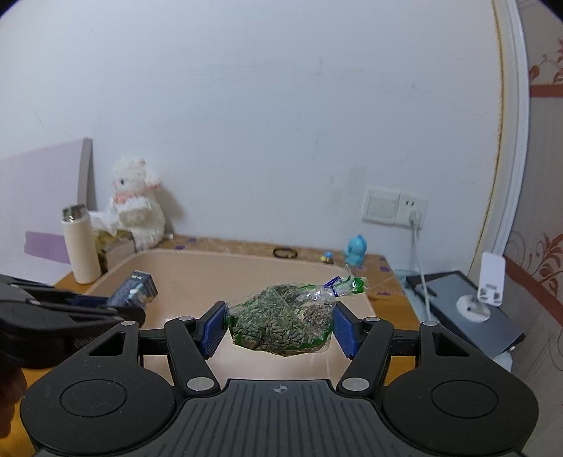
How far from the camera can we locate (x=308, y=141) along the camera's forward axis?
22.86 inches

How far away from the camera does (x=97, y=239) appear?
1.580 feet

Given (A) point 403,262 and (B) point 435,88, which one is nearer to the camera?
(B) point 435,88

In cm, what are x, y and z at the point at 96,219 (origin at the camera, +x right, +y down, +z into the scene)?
(-41.1, -6.0, 47.9)

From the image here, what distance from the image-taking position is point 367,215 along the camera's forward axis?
640 mm

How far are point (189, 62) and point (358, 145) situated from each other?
0.469 metres

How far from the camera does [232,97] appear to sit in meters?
0.546

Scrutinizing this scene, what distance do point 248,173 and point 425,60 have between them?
1.808ft

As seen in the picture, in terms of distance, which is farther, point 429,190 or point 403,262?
point 403,262

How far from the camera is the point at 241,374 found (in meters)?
0.301

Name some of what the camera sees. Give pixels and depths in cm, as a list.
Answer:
- dark tablet-like slab [449,298]: 54.5 cm

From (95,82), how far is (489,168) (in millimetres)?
1178

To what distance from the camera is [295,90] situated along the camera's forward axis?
53.1 centimetres

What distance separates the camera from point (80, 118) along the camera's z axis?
1.850 feet

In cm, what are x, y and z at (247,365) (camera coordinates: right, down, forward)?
(-4.4, 15.4, 31.7)

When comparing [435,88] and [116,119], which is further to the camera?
[116,119]

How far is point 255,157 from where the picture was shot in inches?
23.82

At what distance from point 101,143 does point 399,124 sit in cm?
82.1
